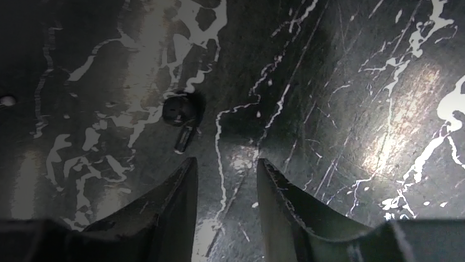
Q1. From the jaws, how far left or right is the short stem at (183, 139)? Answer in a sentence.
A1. It's 2.2 cm to the left.

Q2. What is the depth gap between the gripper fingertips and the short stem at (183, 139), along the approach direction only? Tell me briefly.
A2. Looks like 2.2 cm.

